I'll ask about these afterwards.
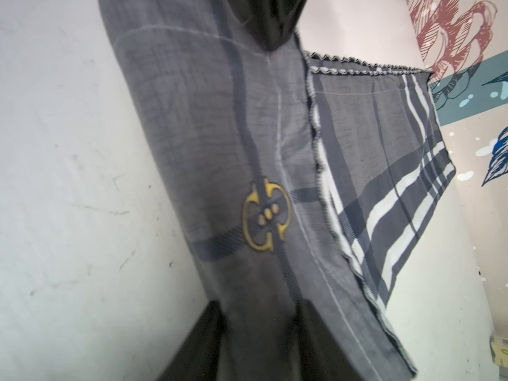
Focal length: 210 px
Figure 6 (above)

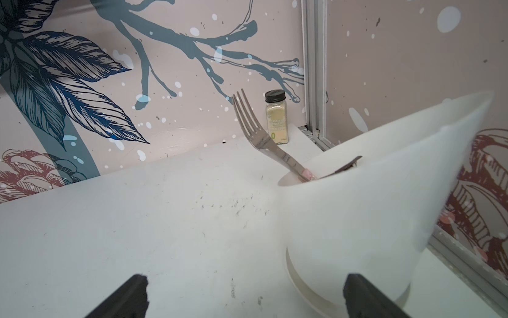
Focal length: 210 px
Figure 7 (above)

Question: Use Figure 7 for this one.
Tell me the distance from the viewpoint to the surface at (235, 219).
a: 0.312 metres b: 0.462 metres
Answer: a

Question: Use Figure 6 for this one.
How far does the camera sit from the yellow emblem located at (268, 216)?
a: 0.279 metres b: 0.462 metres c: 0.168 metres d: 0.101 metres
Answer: d

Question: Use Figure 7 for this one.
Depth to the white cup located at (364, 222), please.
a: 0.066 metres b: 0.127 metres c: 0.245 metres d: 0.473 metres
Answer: b

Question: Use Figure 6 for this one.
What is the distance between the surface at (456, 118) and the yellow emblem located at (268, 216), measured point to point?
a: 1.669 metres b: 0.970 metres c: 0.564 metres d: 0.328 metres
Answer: c

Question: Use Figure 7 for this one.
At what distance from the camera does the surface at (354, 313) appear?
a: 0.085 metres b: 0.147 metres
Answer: a

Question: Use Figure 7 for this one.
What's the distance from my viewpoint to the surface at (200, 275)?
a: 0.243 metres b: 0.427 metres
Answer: a

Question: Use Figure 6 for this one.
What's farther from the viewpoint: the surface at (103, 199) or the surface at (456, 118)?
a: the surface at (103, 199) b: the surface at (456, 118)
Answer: b

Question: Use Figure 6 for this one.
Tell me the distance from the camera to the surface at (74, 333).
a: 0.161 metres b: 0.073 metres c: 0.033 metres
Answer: b

